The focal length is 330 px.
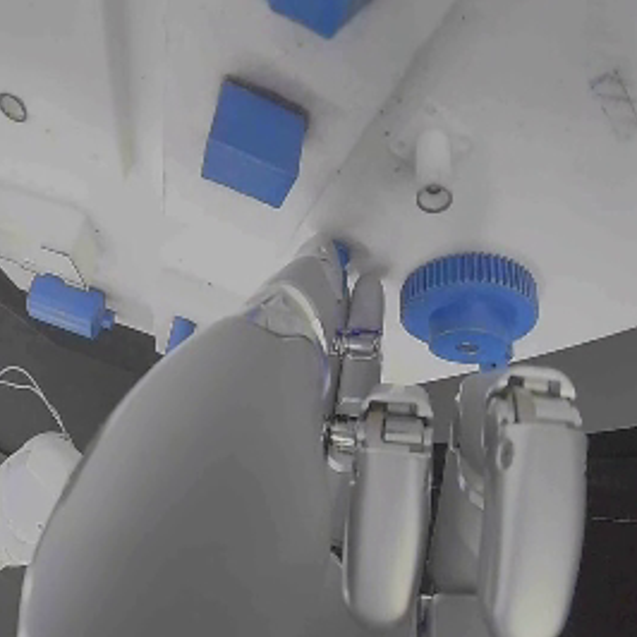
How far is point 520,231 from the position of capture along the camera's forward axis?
4.21 inches

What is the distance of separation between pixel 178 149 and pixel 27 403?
1236mm

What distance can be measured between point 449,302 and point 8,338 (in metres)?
1.337

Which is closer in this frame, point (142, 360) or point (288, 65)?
point (288, 65)

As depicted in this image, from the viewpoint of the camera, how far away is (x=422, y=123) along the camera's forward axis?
0.274 feet

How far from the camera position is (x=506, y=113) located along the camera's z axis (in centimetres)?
7.5

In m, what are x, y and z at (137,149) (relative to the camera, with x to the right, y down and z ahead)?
(-0.061, -0.050, 0.098)

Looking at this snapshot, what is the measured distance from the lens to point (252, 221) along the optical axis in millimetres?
120

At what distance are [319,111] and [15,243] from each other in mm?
167

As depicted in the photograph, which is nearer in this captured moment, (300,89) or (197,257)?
(300,89)

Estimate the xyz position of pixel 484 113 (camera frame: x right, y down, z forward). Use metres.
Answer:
(0.045, -0.043, 0.076)

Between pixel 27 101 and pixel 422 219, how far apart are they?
0.137 metres

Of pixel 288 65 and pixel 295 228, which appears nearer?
pixel 288 65

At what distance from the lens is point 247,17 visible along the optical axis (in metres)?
0.057

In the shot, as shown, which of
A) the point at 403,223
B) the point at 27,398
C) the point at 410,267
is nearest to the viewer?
the point at 403,223

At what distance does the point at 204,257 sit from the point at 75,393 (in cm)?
106.9

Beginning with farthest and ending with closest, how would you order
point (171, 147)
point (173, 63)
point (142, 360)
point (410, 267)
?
1. point (142, 360)
2. point (410, 267)
3. point (171, 147)
4. point (173, 63)

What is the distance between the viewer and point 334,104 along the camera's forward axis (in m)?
0.074

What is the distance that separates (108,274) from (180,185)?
0.431ft

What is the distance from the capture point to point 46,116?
7.3 cm

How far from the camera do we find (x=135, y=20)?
61 millimetres

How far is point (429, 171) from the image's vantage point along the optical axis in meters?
0.081

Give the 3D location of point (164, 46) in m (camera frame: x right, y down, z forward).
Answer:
(-0.037, -0.059, 0.069)
